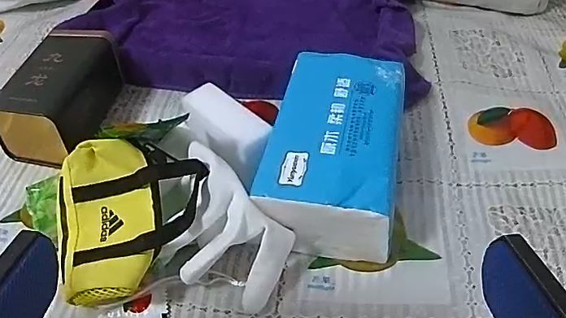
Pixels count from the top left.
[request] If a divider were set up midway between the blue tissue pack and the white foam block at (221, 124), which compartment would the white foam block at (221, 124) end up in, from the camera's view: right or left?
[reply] left
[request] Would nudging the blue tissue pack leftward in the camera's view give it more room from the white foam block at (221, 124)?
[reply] no
